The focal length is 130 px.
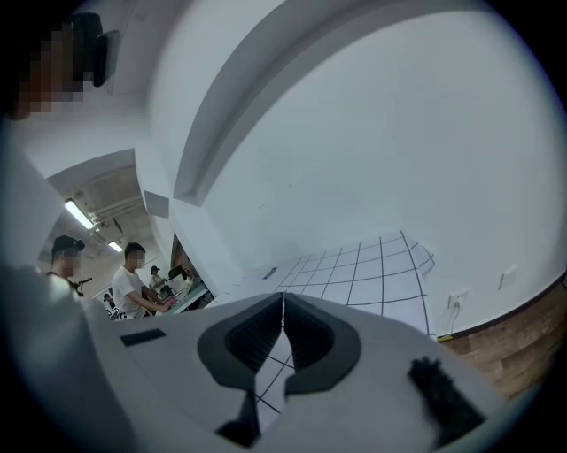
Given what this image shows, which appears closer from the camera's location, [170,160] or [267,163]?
[267,163]

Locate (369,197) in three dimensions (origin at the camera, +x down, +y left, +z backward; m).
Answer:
(-0.085, -0.243, -0.350)

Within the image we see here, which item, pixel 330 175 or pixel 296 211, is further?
pixel 296 211

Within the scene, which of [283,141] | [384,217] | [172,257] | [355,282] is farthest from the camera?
[172,257]

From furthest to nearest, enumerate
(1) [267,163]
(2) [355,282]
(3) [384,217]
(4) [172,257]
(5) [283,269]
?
(4) [172,257] → (5) [283,269] → (1) [267,163] → (3) [384,217] → (2) [355,282]

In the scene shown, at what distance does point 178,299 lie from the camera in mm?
1037

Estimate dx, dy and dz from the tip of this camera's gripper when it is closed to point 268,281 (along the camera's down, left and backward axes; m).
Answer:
(0.168, 0.064, -0.408)

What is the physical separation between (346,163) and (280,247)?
43.8cm

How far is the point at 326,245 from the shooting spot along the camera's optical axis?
490 mm

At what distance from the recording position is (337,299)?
252 mm

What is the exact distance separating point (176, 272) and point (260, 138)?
2495 millimetres

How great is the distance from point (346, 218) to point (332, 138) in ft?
0.811

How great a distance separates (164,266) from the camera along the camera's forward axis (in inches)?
136.97

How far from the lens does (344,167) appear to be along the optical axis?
354mm

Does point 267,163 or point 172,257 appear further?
point 172,257

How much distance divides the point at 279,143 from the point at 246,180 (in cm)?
22.2

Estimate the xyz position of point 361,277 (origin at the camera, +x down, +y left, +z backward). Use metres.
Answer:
(0.115, -0.171, -0.271)

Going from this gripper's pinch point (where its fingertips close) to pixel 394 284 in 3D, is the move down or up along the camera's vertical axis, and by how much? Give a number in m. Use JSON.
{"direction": "down", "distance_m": 0.054}

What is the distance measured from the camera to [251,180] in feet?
1.788

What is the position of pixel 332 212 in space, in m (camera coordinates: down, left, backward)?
(-0.047, -0.153, -0.429)

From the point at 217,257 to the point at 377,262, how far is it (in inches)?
36.95

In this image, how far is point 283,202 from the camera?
510 millimetres

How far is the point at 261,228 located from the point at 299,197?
0.845ft

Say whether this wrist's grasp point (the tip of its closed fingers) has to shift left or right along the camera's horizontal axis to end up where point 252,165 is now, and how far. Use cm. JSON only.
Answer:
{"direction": "left", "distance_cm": 13.4}

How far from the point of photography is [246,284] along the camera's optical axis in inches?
23.55

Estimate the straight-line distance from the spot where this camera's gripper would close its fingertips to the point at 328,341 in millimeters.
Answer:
61

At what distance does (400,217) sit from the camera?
321mm
